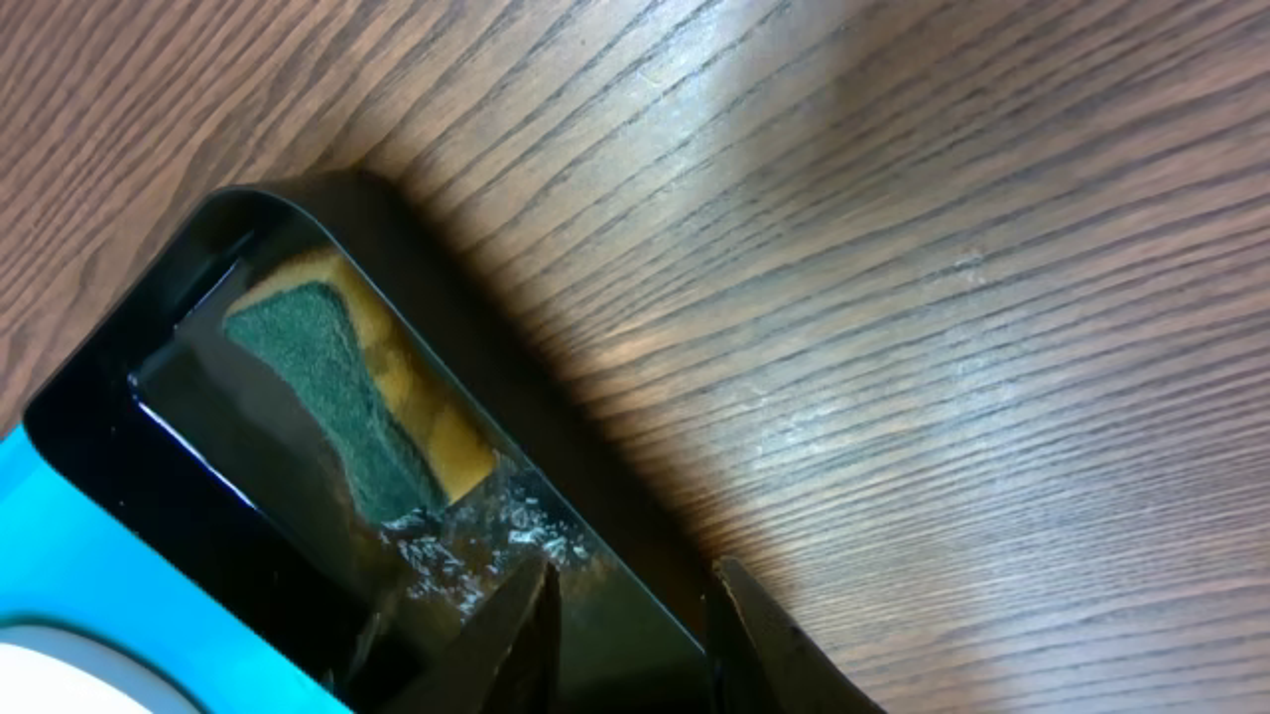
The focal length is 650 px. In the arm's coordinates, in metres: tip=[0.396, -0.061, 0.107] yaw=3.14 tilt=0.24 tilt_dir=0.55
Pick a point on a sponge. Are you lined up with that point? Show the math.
Sponge: pixel (310, 320)
Spot straight below the gripper: (711, 276)
Gap right in the picture: about -0.119 m
Gap up in the picture: about -0.015 m
Picture right, in the arm's axes = (cos(yaw), sin(yaw)) = (cos(3.14), sin(3.14)) = (-1.000, 0.002)
Picture up, in the arm's axes = (-sin(yaw), cos(yaw)) = (-0.002, -1.000)
Move = gap right * picture right + gap up * picture up = -0.119 * (-1.000, 0.002) + (-0.015) * (-0.002, -1.000) = (0.119, 0.015) m
Goal = tip + move = (0.396, -0.061) + (0.119, 0.015) = (0.515, -0.046) m
Distance to move = sqrt(0.119^2 + 0.015^2) = 0.120 m
Lined up (within 0.02 m)? 0.120 >= 0.02, so no
